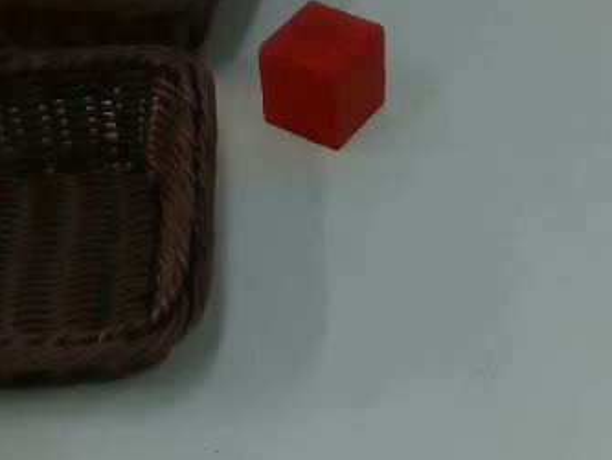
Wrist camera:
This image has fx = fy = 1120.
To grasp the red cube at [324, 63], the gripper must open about 7.3cm.
